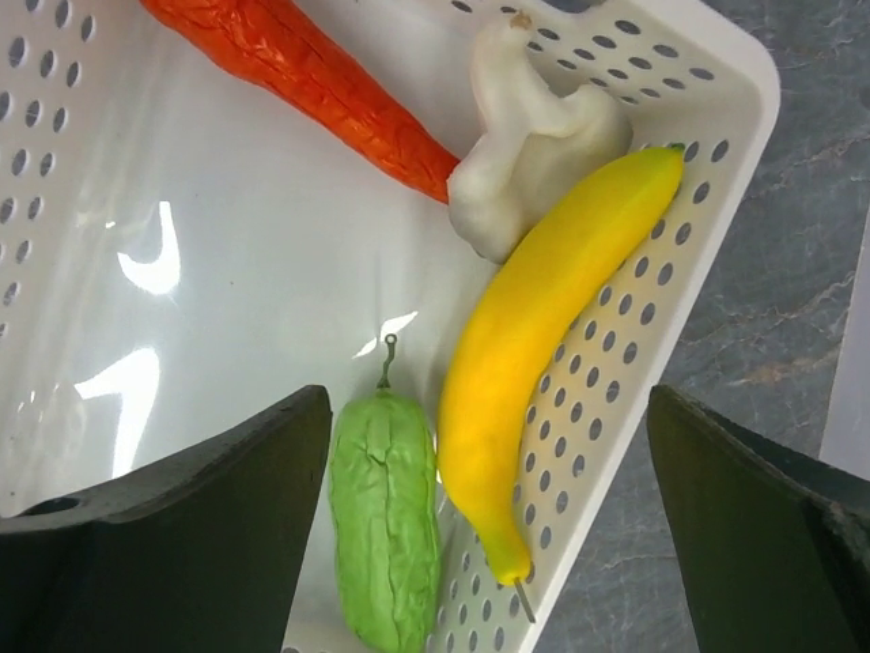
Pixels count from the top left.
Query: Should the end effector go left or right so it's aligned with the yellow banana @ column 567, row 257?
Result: Easy: right.
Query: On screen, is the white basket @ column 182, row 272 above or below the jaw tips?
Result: In the photo, the white basket @ column 182, row 272 is above the jaw tips.
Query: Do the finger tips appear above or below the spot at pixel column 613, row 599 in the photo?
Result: The finger tips appear above the spot at pixel column 613, row 599 in the photo.
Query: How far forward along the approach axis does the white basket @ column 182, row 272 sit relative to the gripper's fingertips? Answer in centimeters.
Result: Roughly 7.5 centimeters ahead of the tips.
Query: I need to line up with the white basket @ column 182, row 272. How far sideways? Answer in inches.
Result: Maybe 4.6 inches left.
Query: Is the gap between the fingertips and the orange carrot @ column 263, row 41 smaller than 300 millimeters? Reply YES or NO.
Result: YES.
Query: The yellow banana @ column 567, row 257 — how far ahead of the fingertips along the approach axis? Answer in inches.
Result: 2.9 inches more.
